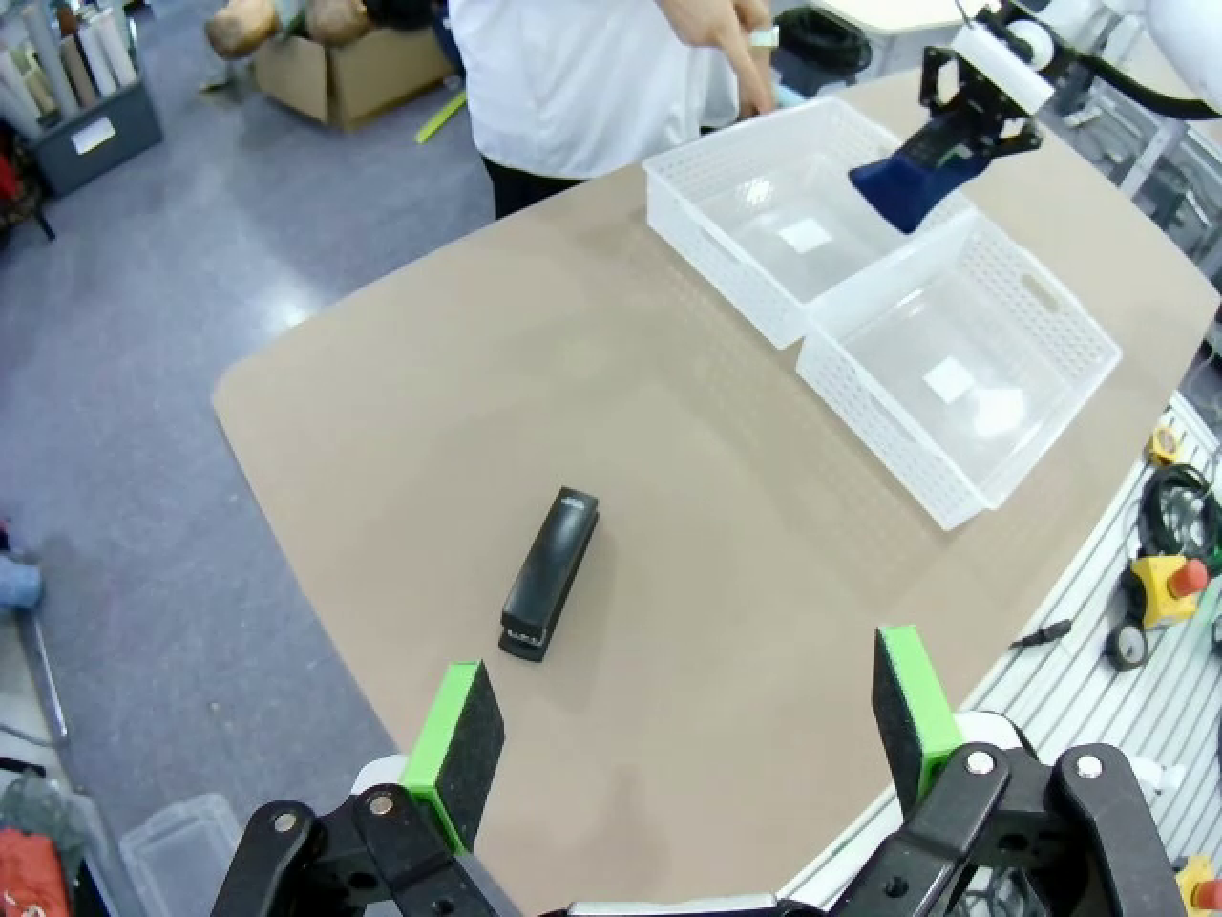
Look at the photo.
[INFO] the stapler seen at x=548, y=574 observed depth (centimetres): 44.3
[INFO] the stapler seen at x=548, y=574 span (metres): 0.119
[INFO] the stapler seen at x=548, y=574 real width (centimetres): 3.4
